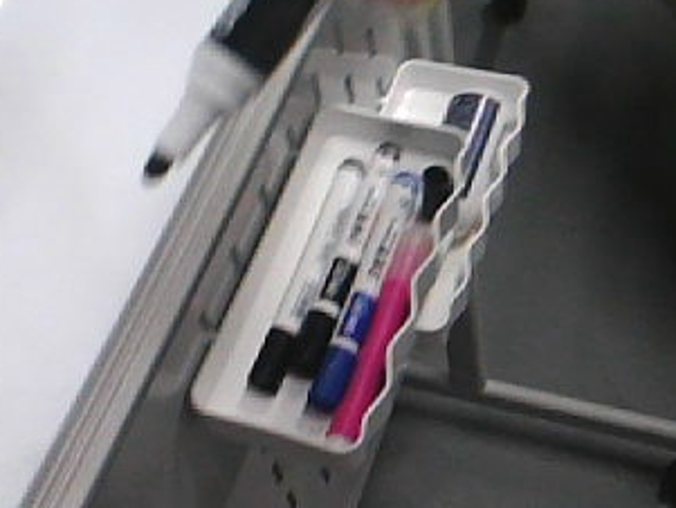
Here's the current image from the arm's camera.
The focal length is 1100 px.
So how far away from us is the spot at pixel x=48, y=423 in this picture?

The depth is 34.0 centimetres.

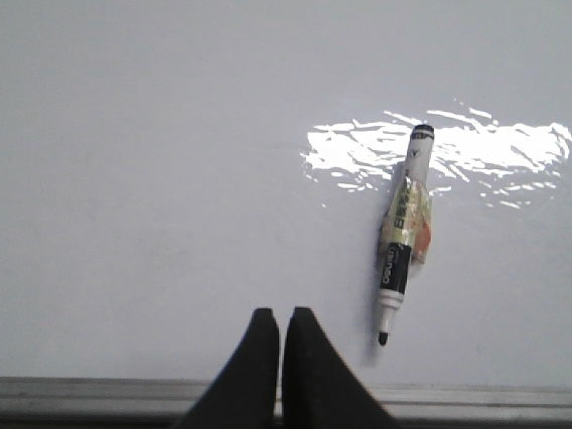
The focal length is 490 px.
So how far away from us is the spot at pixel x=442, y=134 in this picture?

The depth is 34.3 centimetres.

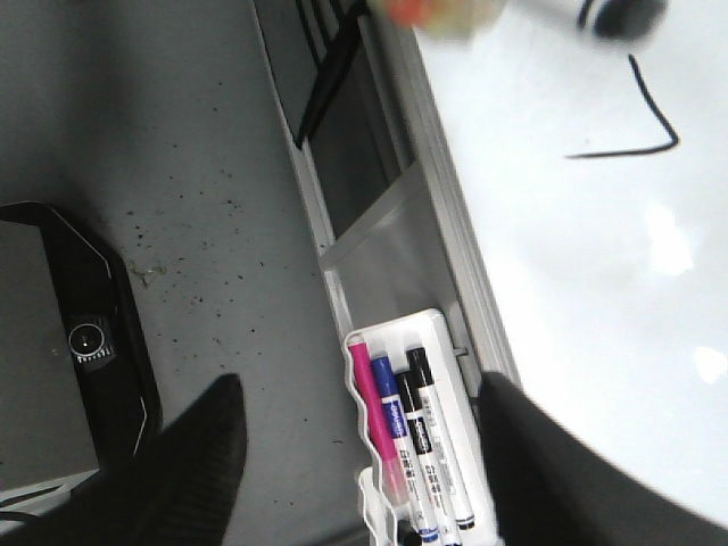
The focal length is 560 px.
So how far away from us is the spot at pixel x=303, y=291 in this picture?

The depth is 111.5 centimetres.

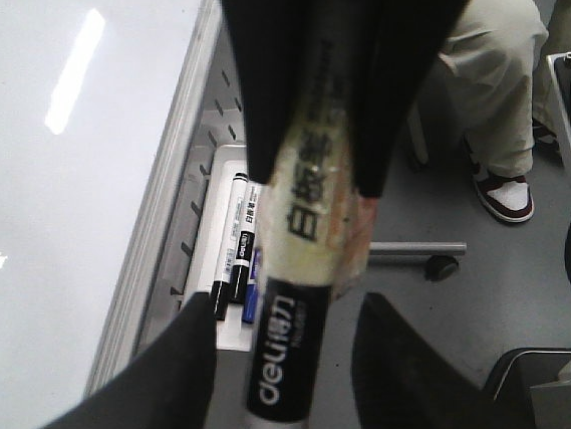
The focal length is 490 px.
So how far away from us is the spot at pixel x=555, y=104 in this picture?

The depth is 38.8 centimetres.

